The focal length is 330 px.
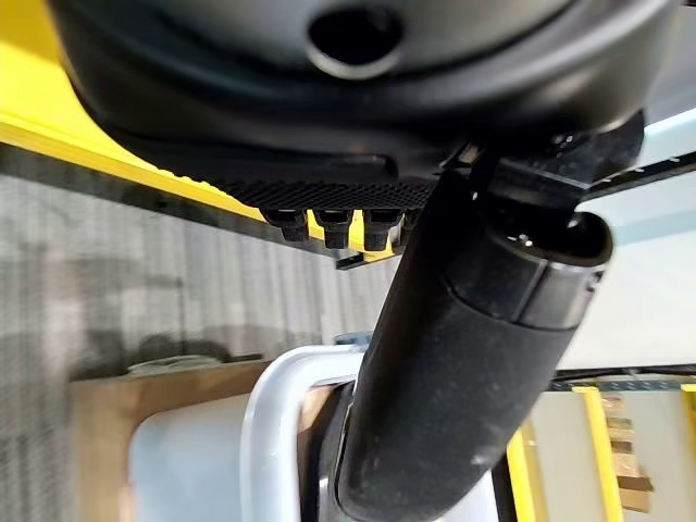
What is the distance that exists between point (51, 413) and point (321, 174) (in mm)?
608

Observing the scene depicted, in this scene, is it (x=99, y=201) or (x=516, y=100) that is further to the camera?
(x=99, y=201)

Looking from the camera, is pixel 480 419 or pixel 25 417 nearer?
pixel 480 419

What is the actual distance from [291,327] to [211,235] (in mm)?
292

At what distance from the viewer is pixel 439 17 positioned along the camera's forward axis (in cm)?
4.0

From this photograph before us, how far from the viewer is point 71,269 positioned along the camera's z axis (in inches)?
19.29

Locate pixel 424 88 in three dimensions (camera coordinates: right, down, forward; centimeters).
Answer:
(0.9, -2.7, 4.6)

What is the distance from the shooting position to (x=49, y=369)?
455 millimetres

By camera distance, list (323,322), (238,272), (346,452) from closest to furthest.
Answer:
(346,452)
(238,272)
(323,322)

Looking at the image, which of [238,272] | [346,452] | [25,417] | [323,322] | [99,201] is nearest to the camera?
[346,452]

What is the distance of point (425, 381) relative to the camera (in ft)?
0.202

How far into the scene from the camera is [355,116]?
0.050m

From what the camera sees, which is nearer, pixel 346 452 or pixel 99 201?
pixel 346 452

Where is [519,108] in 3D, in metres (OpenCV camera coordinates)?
(0.024, -0.025, 0.049)

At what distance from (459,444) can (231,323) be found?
2.279 ft

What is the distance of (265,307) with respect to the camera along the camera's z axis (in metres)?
0.771

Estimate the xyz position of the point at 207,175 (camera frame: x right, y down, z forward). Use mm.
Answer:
(-29, -19, 62)

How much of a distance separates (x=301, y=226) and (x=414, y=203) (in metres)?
0.071

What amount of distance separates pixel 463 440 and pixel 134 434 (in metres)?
0.423

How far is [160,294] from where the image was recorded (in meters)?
0.587

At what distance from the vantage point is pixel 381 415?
0.223 feet

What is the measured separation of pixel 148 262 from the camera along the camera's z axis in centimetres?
57.9

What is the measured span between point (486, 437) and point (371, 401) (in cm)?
2.4
